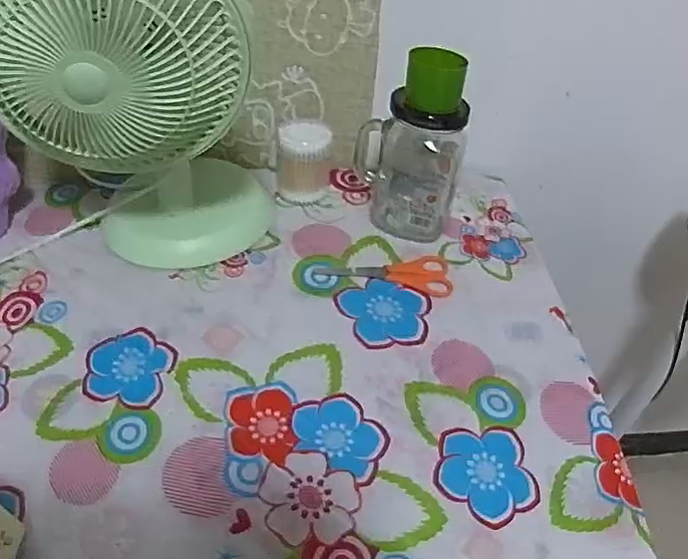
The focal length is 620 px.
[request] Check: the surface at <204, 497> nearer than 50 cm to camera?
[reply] Yes.
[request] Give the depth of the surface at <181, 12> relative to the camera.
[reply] Roughly 37.0 cm.
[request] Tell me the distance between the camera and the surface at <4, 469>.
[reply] Roughly 38.8 cm.
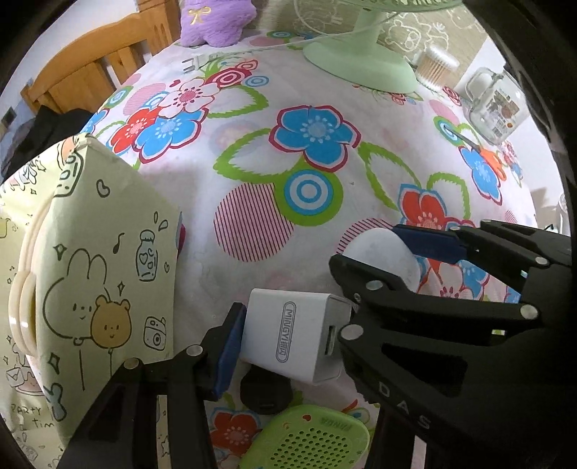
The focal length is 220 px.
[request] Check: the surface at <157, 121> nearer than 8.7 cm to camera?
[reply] No.
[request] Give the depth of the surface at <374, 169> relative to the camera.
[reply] Roughly 16.5 cm.
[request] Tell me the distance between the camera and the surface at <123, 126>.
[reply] Roughly 16.5 cm.
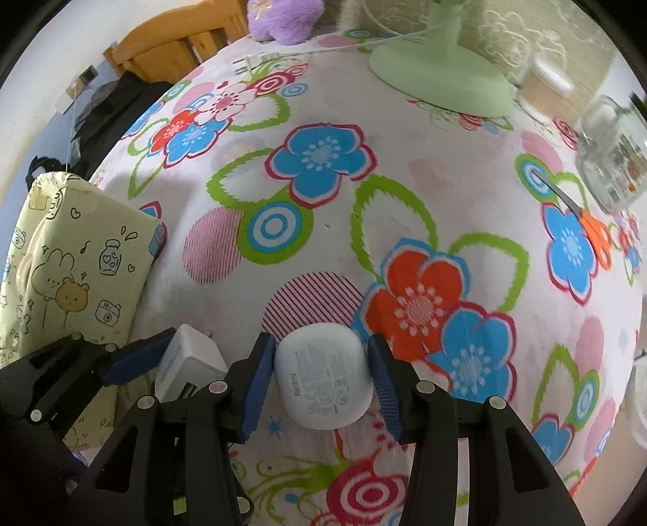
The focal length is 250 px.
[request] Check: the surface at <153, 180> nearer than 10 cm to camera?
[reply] No.
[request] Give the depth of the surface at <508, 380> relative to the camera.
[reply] Roughly 11.2 cm.
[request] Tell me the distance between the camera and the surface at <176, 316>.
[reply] Roughly 14.9 cm.
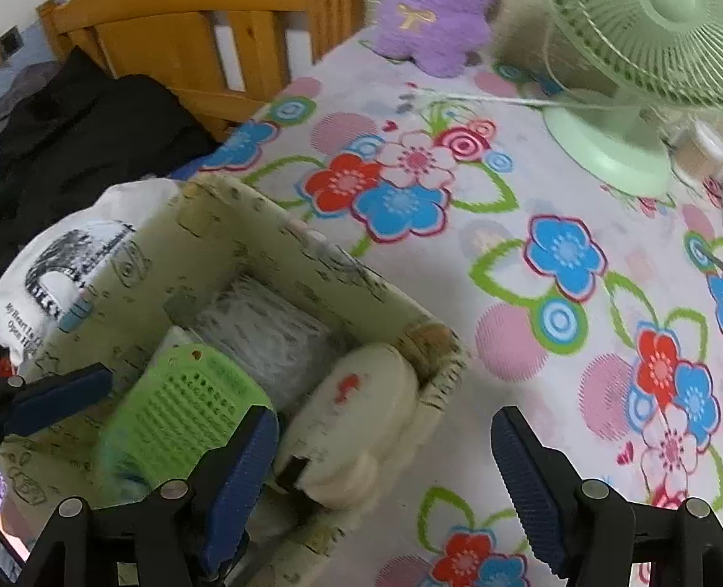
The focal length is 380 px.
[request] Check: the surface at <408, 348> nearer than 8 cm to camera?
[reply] No.
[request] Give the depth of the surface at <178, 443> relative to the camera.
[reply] Roughly 14.4 cm.
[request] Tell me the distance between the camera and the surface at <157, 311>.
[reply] Roughly 18.8 cm.
